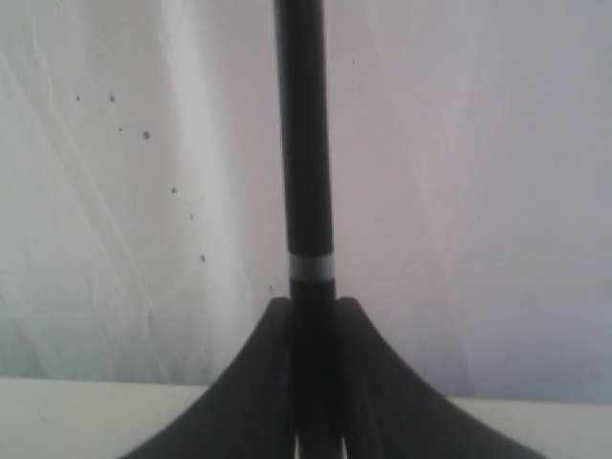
Let me know the depth of the spot at (557, 196).

Somewhere near 45.0 cm.

The spot at (318, 399) — depth?

Somewhere near 10.3 cm.

For this image, determine the depth of the spot at (96, 232).

It's roughly 74.8 cm from the lens.

How far is the spot at (428, 277) from where the picture was taken?

Approximately 53.6 cm.

Order the spot at (566, 383) and the spot at (68, 76) by distance to the camera: which is closest?

The spot at (566, 383), it seems.

Estimate, in the real 3D scene, the distance from the spot at (459, 185) to the spot at (318, 399).

That's roughly 41.6 cm.

How far off is the spot at (557, 196) from the spot at (96, 232)?

That's roughly 64.4 cm.

